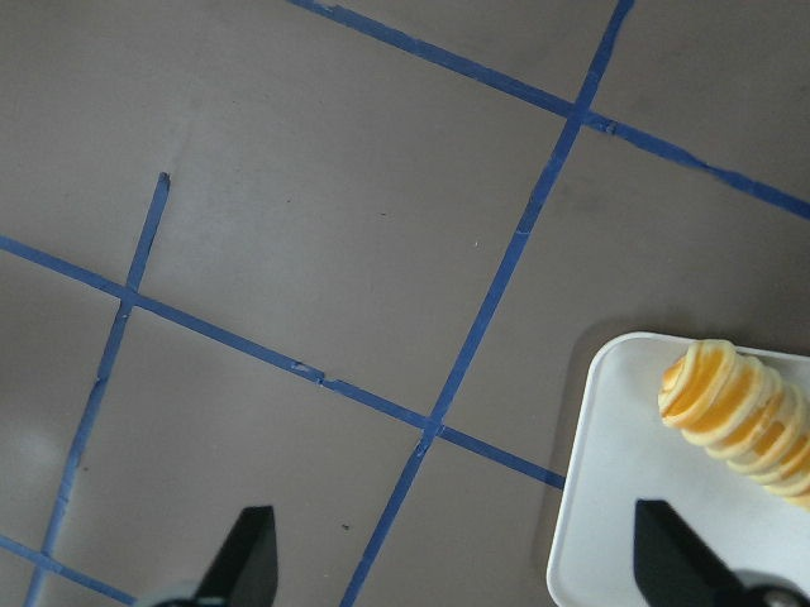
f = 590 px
Distance, please: fingertips to the plate located at <628, 458>. A rough figure will do. -> 30 centimeters
